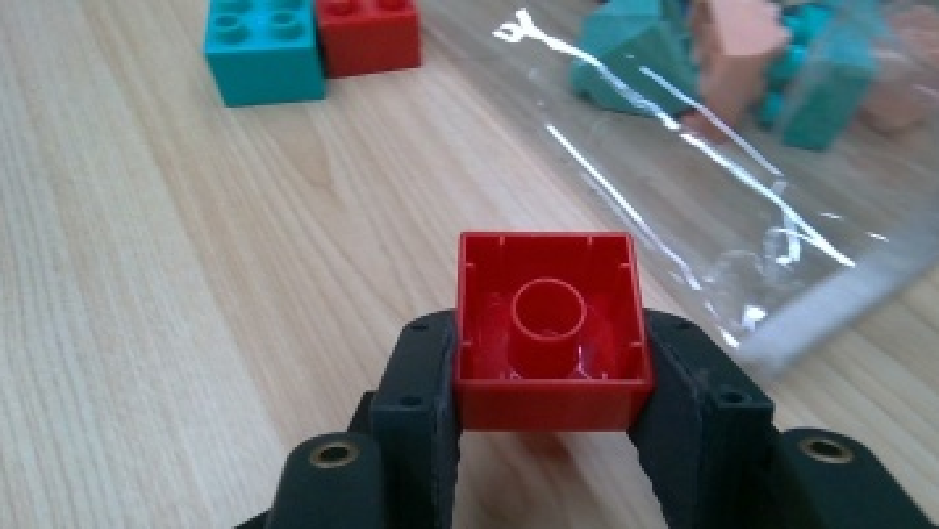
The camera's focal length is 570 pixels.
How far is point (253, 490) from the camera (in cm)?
11.7
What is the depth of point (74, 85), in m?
0.18
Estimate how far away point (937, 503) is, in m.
0.12
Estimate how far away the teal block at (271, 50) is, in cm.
16.6
